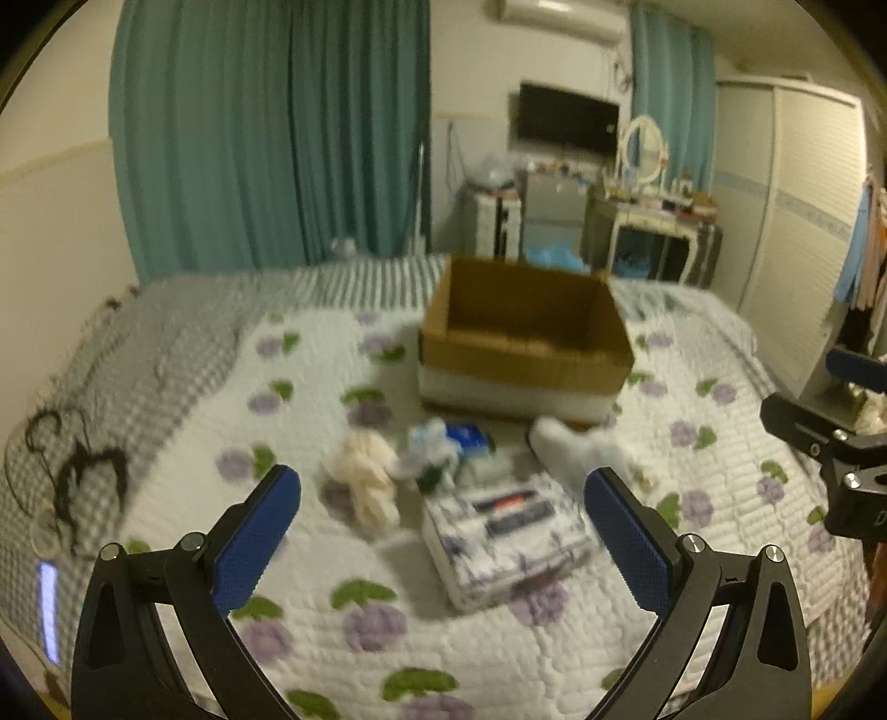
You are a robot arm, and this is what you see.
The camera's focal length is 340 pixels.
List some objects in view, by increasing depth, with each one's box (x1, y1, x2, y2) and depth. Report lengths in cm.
white patterned box: [422, 473, 599, 612]; 20.2 cm
white plush toy: [527, 417, 659, 498]; 28.0 cm
cream plush toy: [326, 430, 400, 534]; 28.7 cm
blue package: [446, 423, 490, 456]; 32.6 cm
open cardboard box: [419, 257, 634, 425]; 48.3 cm
blue package: [524, 244, 590, 274]; 165.2 cm
black television: [517, 82, 619, 157]; 166.0 cm
white vanity table: [587, 200, 699, 284]; 173.0 cm
black cable: [445, 119, 466, 195]; 185.4 cm
blue package: [613, 256, 651, 279]; 196.1 cm

